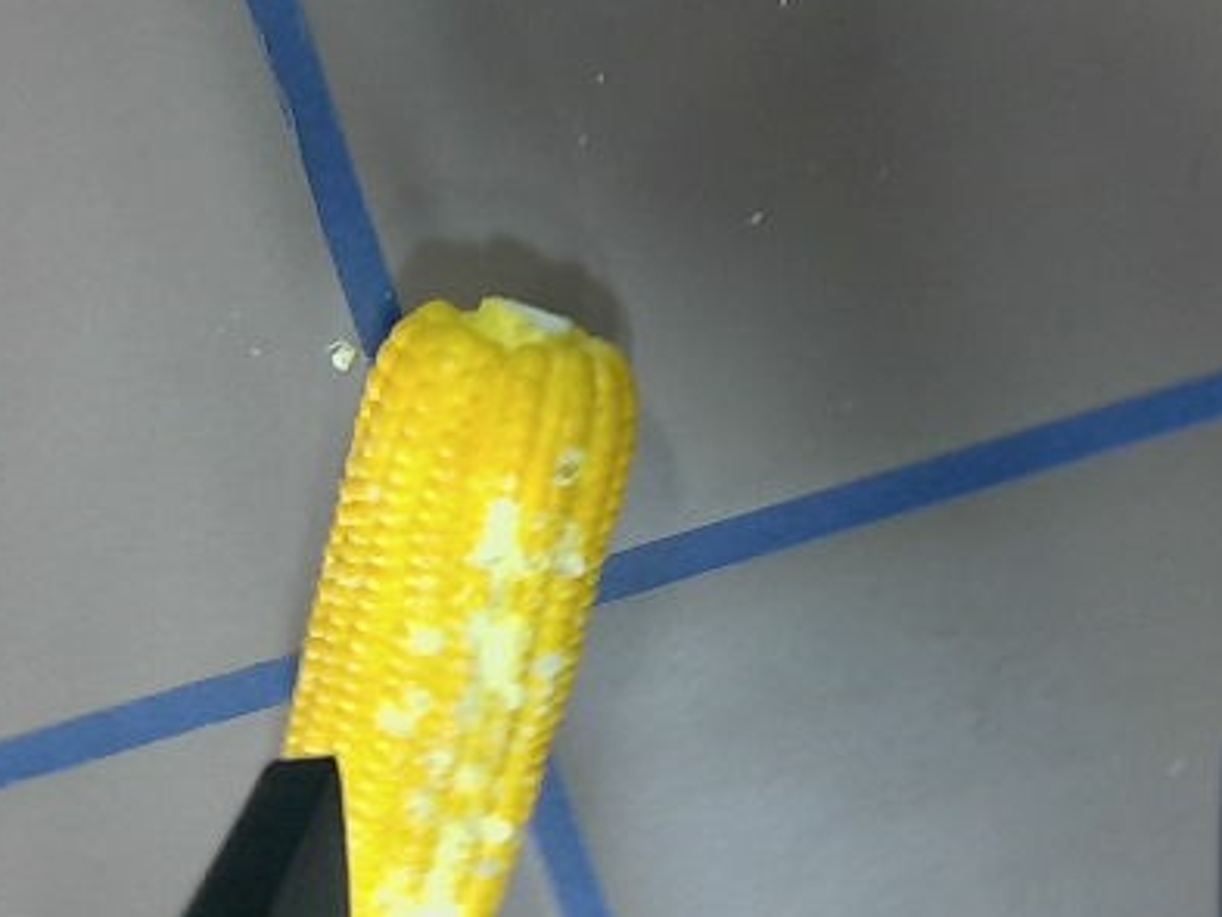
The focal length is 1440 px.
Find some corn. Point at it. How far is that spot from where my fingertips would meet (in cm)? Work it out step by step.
Where the fingertips would meet: at (773, 780), depth ≈ 16.0 cm
Corn: at (483, 483), depth ≈ 25.3 cm
Forward = object depth − fingertip depth = 25.3 − 16.0 = 9.3 cm
Right of the fingertips ≈ -4.4 cm
Down from the fingertips ≈ -1.9 cm
Total distance = √(forward² + right² + down²) = √(9.3² + (-4.4)² + (-1.9)²) = 10.5 cm
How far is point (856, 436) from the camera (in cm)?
30.4
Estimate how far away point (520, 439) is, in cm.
25.3
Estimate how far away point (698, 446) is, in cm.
30.3
